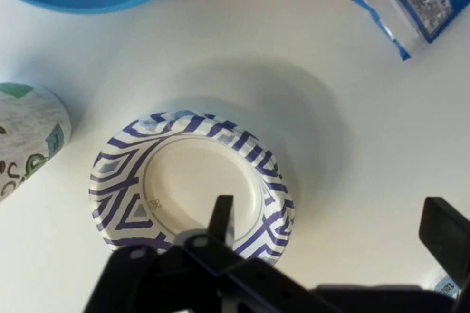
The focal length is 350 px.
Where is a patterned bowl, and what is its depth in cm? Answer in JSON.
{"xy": [180, 158], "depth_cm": 27.4}
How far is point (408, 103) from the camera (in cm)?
24.4
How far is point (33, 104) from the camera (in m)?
0.237
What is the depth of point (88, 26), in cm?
24.2
